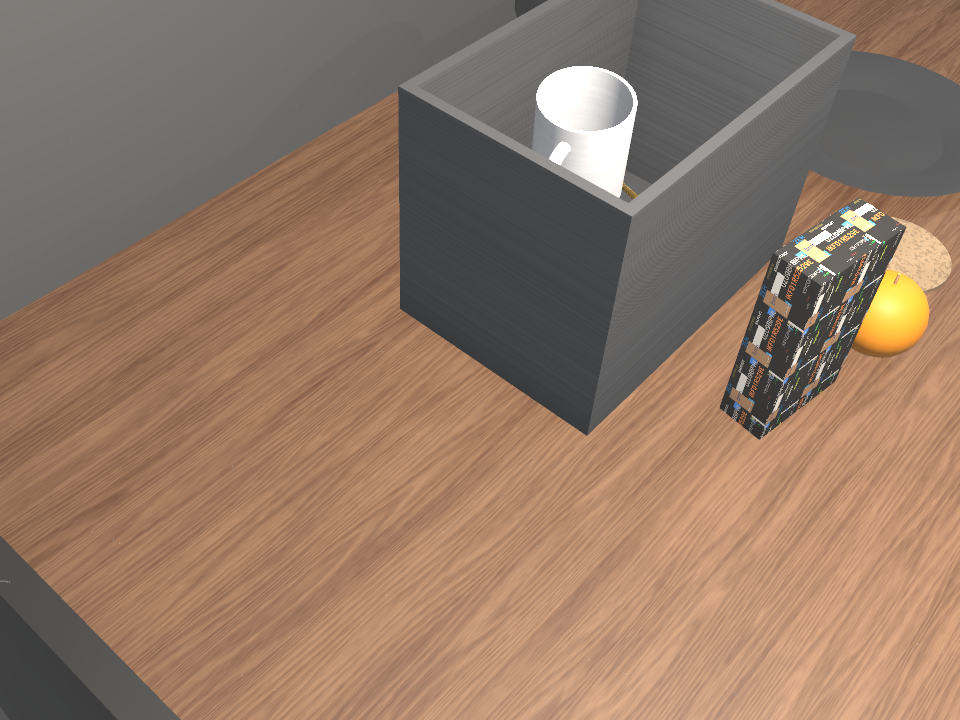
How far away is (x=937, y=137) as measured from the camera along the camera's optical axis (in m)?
1.091

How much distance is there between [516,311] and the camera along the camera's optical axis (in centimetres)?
77.8

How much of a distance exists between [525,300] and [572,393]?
0.269ft

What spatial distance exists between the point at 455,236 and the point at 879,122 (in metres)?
0.572

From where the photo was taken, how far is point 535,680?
67.0 centimetres

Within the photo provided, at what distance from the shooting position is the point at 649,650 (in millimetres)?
688

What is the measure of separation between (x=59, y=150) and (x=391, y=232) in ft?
1.166

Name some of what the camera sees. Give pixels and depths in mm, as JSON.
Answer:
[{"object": "plate", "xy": [892, 129], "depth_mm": 1097}]

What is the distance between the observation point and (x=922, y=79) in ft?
3.754

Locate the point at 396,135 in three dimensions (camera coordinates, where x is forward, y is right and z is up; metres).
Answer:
(1.053, -0.084, 0.227)

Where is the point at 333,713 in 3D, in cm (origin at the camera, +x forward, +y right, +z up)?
(64.8, -9.1, -22.0)

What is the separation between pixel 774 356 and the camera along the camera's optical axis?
754mm

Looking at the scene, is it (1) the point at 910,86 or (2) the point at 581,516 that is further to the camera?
(1) the point at 910,86

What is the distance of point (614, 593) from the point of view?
2.345ft

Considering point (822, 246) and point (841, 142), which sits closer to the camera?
point (822, 246)

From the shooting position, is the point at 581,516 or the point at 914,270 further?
the point at 914,270

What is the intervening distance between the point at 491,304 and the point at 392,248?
0.586 feet

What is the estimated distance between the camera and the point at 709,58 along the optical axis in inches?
35.11
